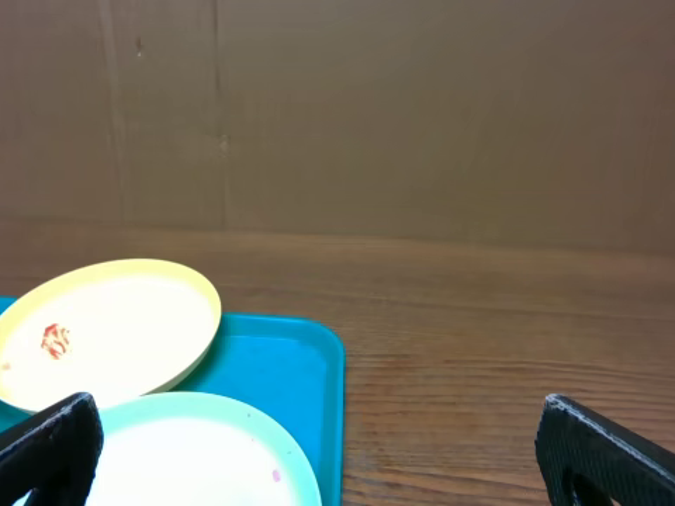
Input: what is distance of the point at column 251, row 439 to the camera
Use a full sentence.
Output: As far as I can tell, the point at column 251, row 439 is 30.0 centimeters from the camera.
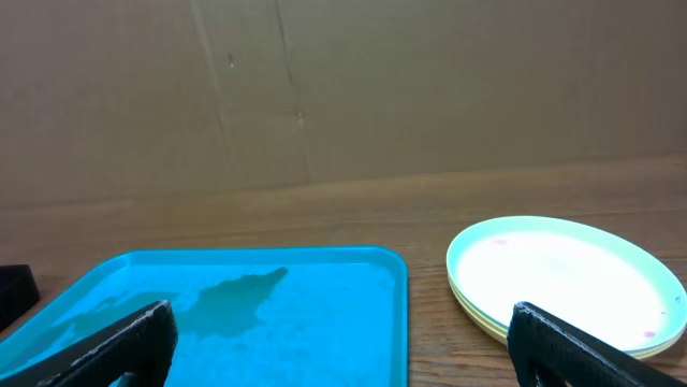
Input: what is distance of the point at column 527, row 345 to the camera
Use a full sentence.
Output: As far as I can tell, the point at column 527, row 345 is 8.5 centimeters from the camera.
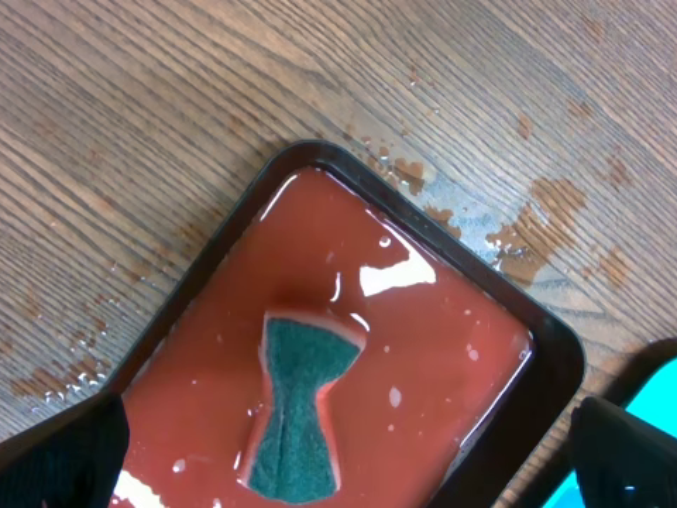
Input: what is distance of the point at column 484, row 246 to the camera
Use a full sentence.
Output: As far as I can tell, the point at column 484, row 246 is 25.8 centimeters from the camera.
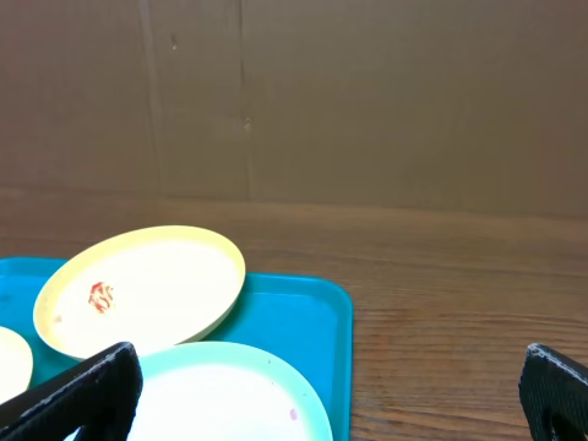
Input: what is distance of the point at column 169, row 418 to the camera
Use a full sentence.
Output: As far as I can tell, the point at column 169, row 418 is 28.9 centimeters from the camera.
